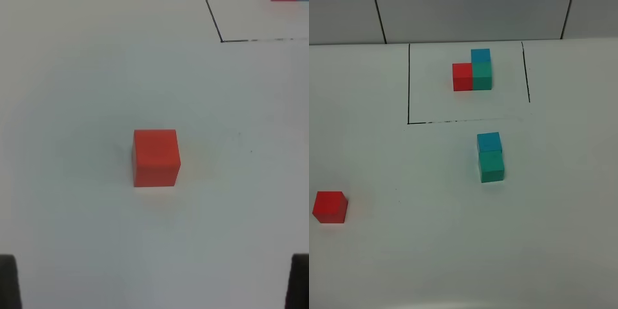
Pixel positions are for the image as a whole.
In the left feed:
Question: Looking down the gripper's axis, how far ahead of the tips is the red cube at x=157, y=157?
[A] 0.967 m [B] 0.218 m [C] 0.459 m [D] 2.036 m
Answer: B

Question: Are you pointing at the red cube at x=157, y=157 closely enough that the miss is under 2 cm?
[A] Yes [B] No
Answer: B

